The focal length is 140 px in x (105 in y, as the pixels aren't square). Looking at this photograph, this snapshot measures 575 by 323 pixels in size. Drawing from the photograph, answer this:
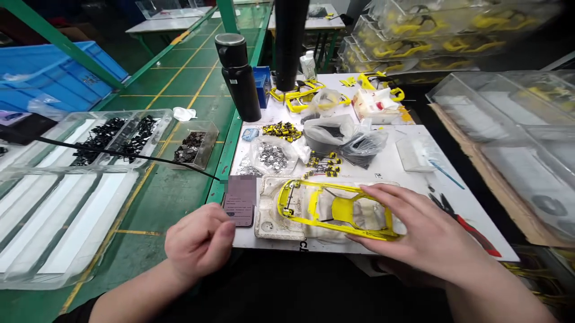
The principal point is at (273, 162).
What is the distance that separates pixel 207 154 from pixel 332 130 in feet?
1.27

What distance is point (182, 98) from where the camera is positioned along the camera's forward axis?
0.66m

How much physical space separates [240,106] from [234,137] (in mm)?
133

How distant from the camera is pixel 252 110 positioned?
48.1cm

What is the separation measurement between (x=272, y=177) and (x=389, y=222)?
239 millimetres

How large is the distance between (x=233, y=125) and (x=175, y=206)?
386 millimetres

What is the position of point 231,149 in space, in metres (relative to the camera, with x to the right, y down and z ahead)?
(-0.137, -0.057, 0.460)

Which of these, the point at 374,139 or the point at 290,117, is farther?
the point at 290,117

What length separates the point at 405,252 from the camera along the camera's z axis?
0.18 meters

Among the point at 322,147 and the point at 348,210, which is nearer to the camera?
the point at 348,210

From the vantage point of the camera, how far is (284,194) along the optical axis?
262 millimetres

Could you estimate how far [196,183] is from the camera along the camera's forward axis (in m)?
0.41

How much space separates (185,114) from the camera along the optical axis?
55.8 cm

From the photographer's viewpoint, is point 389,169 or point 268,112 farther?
point 268,112

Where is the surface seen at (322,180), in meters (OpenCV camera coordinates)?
(0.128, 0.060, 0.372)

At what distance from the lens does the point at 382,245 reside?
20.0cm

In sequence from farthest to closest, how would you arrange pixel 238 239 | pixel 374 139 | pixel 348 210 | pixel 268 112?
pixel 268 112
pixel 374 139
pixel 238 239
pixel 348 210

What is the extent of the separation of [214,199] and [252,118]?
0.38 meters

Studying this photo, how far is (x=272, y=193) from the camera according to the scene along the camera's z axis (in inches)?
12.05

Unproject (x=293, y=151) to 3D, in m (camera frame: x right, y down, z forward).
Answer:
(0.055, -0.042, 0.384)

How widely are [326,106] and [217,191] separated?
53.0cm

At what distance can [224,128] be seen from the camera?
1.753 feet

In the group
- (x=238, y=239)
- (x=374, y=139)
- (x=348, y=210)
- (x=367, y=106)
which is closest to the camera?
(x=348, y=210)
